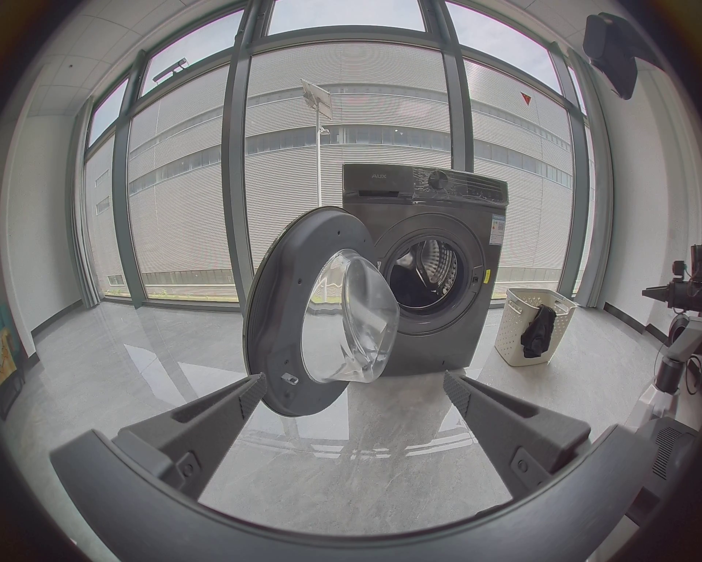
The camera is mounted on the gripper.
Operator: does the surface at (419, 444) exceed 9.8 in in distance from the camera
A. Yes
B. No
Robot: A. Yes
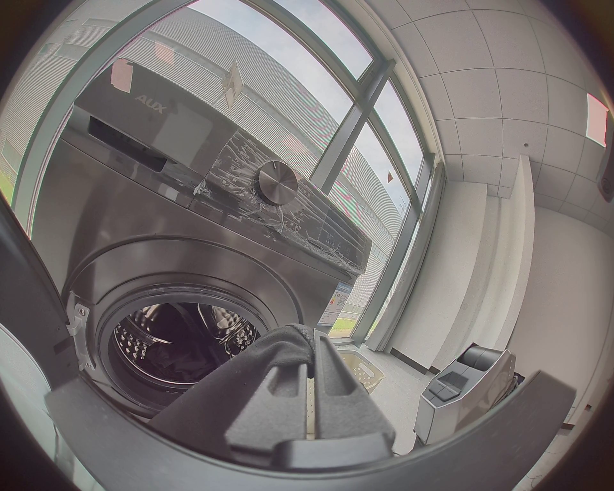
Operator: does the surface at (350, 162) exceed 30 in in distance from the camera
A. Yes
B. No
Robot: A. Yes
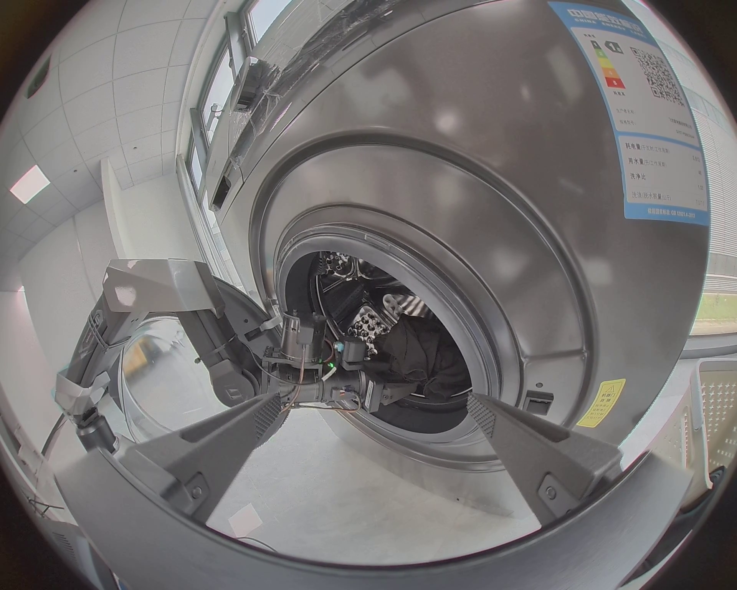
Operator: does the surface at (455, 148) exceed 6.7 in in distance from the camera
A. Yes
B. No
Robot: B. No
